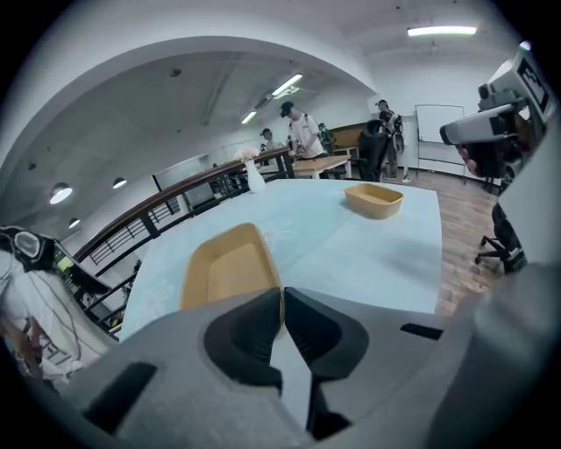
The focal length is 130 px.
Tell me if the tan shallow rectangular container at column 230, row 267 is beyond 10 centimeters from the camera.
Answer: Yep
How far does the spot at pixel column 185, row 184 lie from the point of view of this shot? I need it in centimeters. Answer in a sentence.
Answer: The spot at pixel column 185, row 184 has a depth from the camera of 75.8 centimeters.
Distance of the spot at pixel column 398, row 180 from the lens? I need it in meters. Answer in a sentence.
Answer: From the viewpoint of this photo, the spot at pixel column 398, row 180 is 2.293 meters away.
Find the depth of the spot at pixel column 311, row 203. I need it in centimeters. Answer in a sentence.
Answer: The spot at pixel column 311, row 203 has a depth from the camera of 46.8 centimeters.
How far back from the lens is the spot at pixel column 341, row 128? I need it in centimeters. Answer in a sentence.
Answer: Looking through the camera, the spot at pixel column 341, row 128 is about 339.5 centimeters away.
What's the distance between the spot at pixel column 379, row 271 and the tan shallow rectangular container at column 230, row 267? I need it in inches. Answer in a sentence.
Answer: The actual distance between the spot at pixel column 379, row 271 and the tan shallow rectangular container at column 230, row 267 is close to 9.1 inches.
